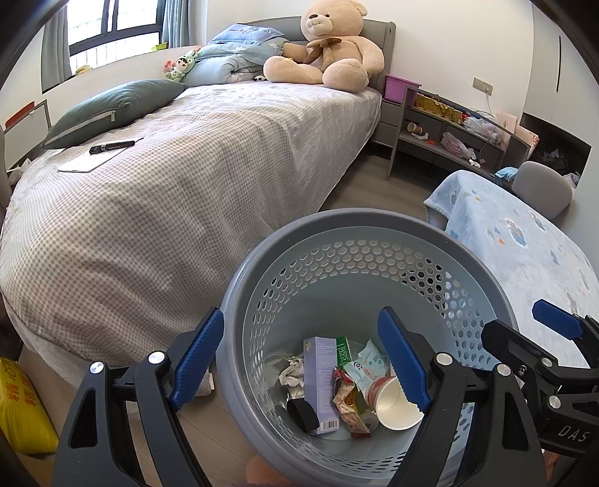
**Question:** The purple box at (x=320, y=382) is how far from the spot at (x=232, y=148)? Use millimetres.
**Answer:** 383mm

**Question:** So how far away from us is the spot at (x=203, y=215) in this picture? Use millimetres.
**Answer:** 321mm

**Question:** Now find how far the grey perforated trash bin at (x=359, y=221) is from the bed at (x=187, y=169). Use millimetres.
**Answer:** 236mm

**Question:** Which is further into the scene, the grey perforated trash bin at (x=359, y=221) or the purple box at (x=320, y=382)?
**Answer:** the purple box

